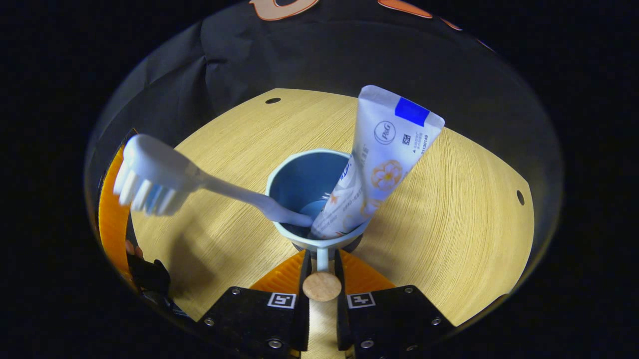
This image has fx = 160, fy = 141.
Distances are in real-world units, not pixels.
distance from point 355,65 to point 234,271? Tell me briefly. I'd say 56.5 cm.
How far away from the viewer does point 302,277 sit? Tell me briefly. Approximately 8.7 cm.
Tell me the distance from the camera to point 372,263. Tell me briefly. Roughly 16.4 cm from the viewpoint.
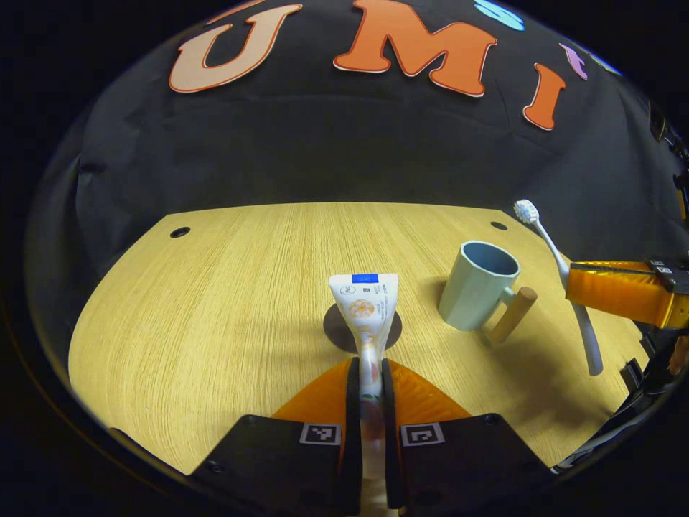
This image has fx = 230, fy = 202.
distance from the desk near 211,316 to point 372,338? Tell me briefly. I'd say 24.7 cm.
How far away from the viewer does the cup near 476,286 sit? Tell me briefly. Approximately 22.5 cm.
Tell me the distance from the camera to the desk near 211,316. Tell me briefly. Roughly 27.0 cm from the viewpoint.
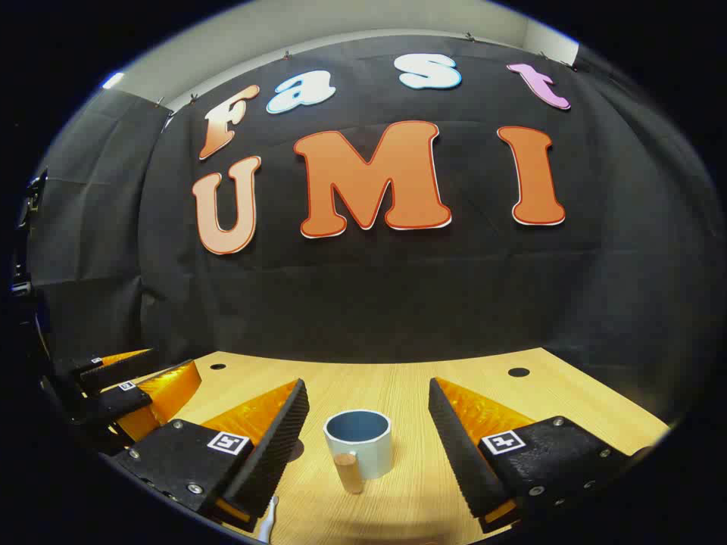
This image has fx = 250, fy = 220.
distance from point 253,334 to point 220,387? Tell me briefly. I'd say 27.1 cm.
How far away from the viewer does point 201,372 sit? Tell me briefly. Approximately 56.8 cm.
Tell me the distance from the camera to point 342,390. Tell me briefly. Roughly 50.6 cm from the viewpoint.
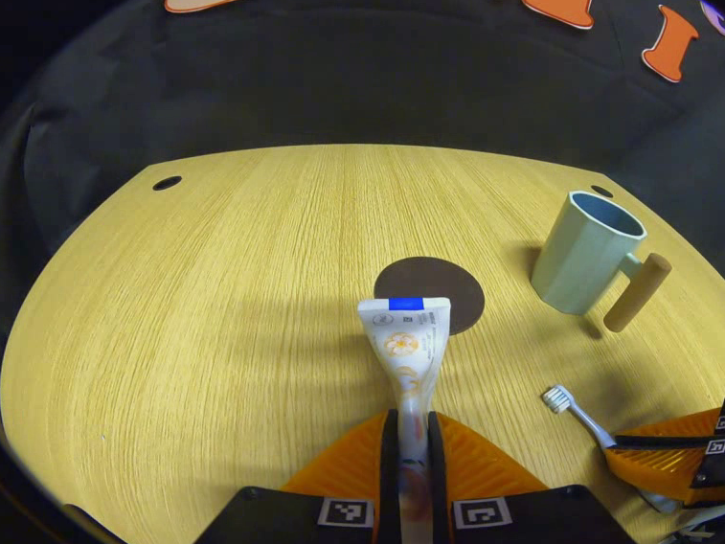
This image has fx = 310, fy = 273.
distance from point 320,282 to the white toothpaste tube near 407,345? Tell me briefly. I'd say 13.8 cm.
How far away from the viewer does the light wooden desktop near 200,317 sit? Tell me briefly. Approximately 22.4 cm.
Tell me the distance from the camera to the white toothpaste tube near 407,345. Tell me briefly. Roughly 13.2 cm from the viewpoint.
